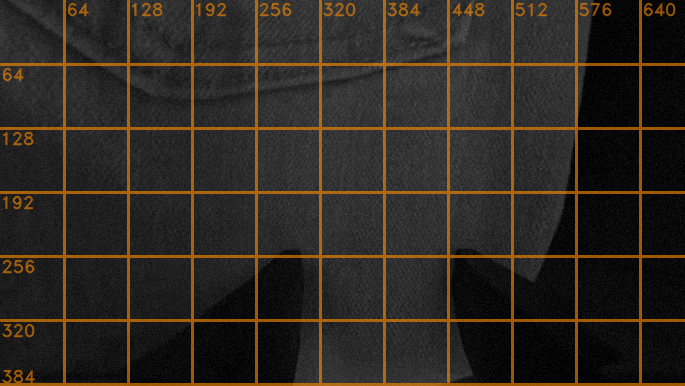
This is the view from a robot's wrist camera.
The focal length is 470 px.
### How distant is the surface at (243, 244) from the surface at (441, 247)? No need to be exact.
Approximately 5 cm.

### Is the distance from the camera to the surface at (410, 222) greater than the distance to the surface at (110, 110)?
Yes.

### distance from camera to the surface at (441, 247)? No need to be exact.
Approximately 12 cm.

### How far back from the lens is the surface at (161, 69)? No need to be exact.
Approximately 9 cm.

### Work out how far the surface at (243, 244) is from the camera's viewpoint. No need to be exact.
Approximately 10 cm.

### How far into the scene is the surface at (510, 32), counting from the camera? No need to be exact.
Approximately 11 cm.

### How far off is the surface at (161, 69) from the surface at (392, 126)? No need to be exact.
Approximately 5 cm.

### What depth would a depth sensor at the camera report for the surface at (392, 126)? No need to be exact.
Approximately 11 cm.

